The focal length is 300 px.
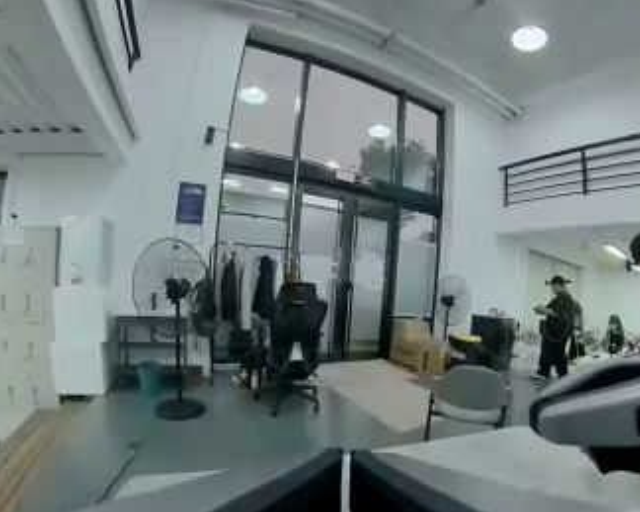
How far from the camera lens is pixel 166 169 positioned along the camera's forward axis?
3.187 metres

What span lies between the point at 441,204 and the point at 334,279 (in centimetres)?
238.7

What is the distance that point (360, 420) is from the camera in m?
2.267

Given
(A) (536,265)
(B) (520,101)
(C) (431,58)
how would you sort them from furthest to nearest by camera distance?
(A) (536,265) → (B) (520,101) → (C) (431,58)

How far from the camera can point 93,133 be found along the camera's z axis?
233.0 cm

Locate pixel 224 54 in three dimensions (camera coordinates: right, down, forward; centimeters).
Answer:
(-125.3, -263.9, 355.6)

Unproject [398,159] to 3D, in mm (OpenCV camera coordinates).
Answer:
(1241, -1603, 4735)

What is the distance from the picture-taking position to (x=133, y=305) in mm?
2921

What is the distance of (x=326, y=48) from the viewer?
13.389 ft

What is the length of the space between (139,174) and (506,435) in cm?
376.9

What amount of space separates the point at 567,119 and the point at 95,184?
21.865 feet

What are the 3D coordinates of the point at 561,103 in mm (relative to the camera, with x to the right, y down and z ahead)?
(3996, -2786, 4000)

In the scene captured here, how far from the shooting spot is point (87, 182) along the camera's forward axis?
282.8cm

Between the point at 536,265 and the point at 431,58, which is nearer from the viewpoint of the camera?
the point at 431,58

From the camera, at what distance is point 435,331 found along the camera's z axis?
4.613m

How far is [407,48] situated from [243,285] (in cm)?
423.0

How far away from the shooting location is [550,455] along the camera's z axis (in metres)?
0.557

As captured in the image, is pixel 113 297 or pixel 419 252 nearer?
pixel 113 297

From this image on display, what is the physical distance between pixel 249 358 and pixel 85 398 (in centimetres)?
166.0

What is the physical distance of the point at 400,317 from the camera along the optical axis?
14.879 ft

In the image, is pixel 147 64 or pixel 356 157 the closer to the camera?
pixel 147 64

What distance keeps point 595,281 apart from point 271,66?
7.015m

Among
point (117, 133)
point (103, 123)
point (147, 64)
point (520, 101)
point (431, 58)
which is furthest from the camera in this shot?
point (520, 101)
